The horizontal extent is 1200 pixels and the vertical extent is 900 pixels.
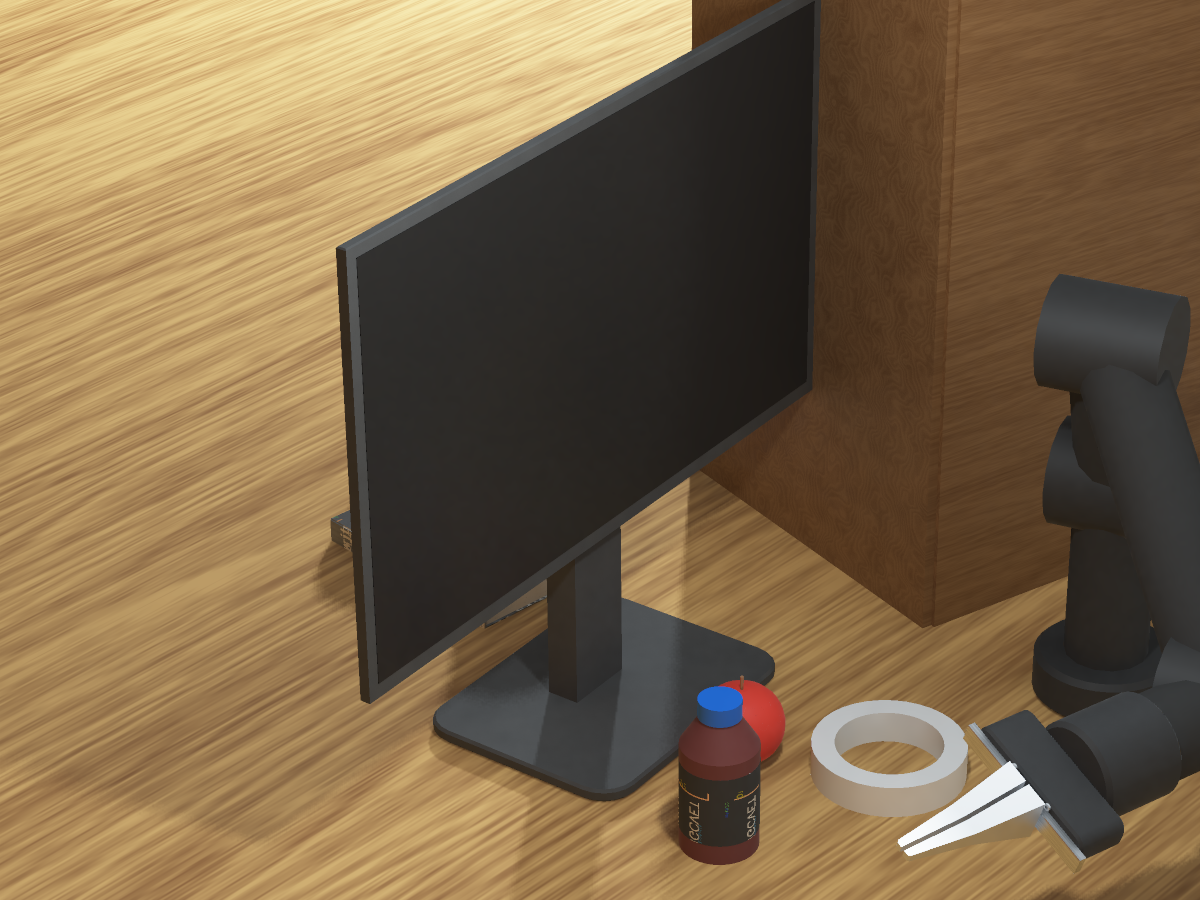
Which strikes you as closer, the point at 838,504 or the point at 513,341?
the point at 513,341

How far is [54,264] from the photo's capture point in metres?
3.049

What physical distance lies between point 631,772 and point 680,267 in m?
0.351

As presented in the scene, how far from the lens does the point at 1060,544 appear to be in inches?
99.67

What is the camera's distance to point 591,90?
338.9 cm

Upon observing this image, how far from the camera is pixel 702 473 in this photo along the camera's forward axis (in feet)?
8.849

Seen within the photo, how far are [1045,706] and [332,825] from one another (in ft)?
1.708

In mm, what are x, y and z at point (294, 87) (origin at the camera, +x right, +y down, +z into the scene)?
(-312, -370, 3405)

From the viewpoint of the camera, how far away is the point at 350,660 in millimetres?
2459

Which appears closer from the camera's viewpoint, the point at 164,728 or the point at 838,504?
the point at 164,728

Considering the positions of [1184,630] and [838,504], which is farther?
[838,504]

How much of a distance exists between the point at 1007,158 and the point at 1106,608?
1.061 ft

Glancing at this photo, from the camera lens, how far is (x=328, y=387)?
9.297 feet

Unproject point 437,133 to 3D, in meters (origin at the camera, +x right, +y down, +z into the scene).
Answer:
(-0.161, -0.313, 3.299)

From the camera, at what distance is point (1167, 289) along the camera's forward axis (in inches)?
97.71

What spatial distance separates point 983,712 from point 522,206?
0.536 metres

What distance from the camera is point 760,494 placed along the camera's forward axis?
263.2cm
